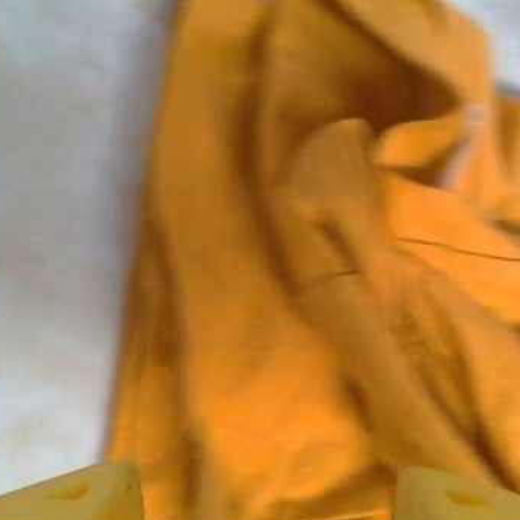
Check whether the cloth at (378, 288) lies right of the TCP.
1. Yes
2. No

1

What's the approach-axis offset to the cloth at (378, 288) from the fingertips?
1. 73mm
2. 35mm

1

